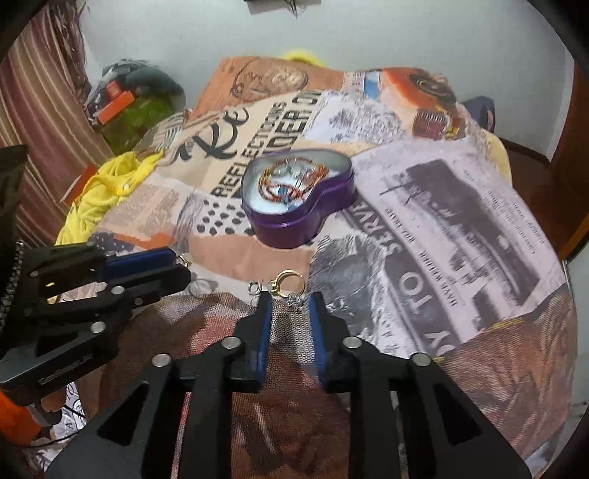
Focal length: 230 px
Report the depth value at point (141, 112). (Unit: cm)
Approximately 113.8cm
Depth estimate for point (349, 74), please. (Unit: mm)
Approximately 564mm
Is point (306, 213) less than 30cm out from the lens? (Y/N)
Y
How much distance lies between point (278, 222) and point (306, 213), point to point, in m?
Approximately 0.020m
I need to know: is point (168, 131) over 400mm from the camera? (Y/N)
Y
